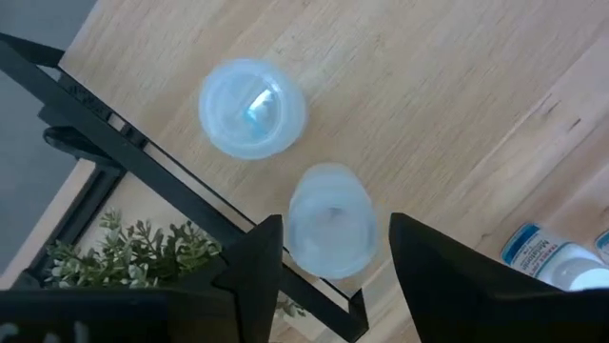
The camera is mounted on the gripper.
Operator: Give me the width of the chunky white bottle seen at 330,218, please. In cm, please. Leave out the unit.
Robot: 2.8
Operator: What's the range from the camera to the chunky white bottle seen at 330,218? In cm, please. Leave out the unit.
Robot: 10.1
